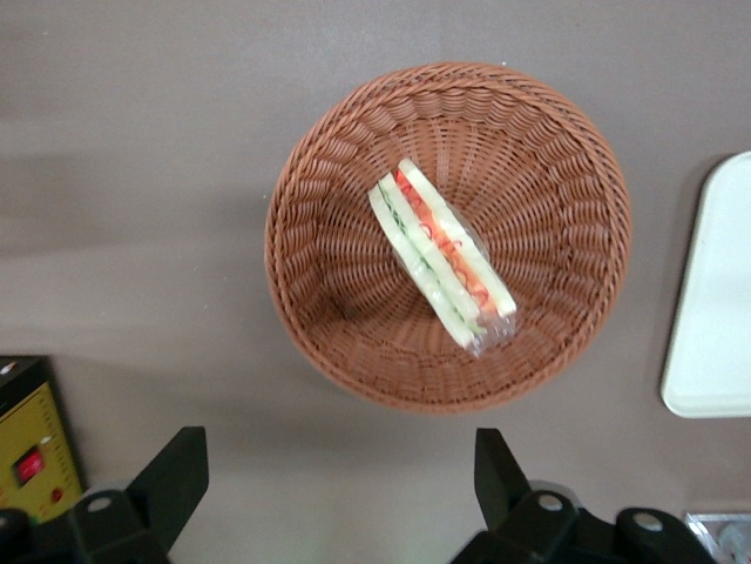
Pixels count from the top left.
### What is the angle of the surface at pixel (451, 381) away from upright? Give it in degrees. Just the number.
35

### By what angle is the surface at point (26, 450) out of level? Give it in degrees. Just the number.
89

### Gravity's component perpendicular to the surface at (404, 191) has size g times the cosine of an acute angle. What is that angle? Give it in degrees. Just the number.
46

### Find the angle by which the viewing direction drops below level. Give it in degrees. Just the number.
70

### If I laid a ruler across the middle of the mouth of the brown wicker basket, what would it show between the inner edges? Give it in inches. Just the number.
10.8

